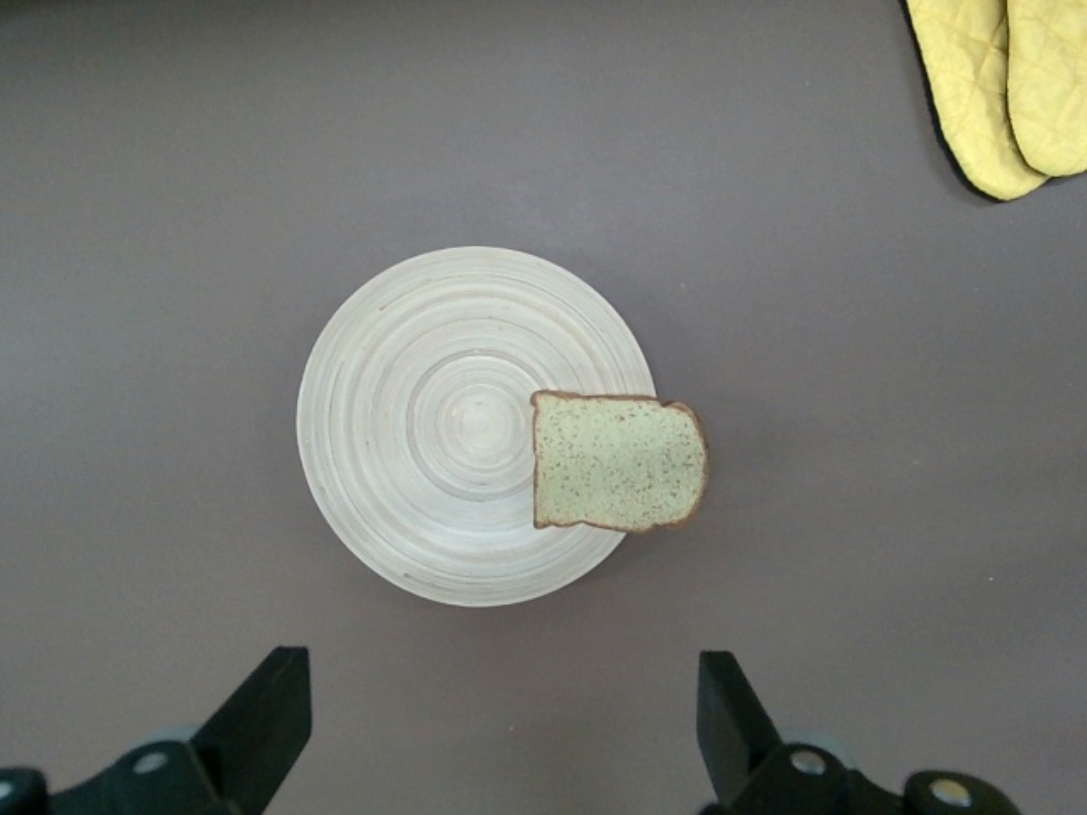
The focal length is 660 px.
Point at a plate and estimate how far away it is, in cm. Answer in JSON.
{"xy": [428, 365], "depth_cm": 56.2}
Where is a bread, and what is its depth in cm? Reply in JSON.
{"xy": [620, 459], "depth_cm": 52.6}
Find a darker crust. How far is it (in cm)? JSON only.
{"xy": [561, 394], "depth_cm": 54.6}
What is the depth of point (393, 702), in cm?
61.1
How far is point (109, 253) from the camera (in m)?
0.562
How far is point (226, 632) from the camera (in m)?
0.604
